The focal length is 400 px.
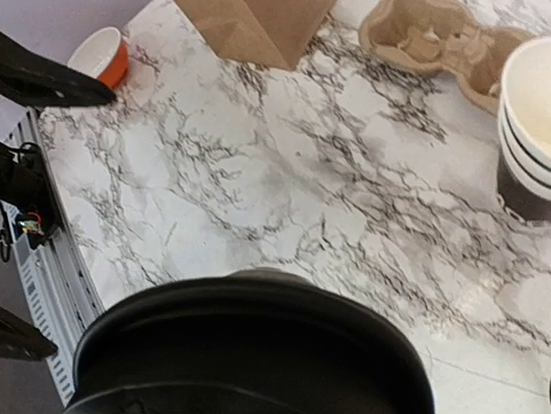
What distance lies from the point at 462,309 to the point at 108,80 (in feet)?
1.72

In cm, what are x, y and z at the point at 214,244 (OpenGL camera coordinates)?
(-6.0, -3.8, -39.0)

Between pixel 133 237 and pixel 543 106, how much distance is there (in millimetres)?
421

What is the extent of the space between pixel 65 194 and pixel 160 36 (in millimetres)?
280

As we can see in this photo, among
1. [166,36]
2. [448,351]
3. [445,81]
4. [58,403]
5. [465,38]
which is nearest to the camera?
[448,351]

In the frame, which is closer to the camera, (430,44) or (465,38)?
(465,38)

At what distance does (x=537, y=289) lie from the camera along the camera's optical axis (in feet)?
0.88

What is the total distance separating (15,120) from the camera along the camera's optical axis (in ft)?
2.16

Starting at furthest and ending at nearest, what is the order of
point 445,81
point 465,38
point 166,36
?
point 166,36 > point 445,81 > point 465,38

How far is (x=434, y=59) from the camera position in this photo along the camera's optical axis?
1.198ft

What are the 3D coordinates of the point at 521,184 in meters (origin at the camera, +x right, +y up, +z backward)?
(0.155, 0.014, -0.216)

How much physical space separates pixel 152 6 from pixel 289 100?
0.38m

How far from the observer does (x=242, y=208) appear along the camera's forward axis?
0.39m

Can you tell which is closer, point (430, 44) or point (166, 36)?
point (430, 44)

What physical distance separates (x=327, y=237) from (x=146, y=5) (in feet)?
1.94

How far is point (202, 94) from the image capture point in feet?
1.55

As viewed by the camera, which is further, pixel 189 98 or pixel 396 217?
pixel 189 98

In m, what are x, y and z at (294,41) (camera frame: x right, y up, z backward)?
(0.023, 0.183, -0.415)

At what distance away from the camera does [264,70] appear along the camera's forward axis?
448 mm

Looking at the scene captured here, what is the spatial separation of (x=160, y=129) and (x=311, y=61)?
0.20 m

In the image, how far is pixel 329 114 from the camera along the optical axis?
393 mm

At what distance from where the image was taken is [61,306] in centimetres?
44.6

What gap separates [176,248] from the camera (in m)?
0.41
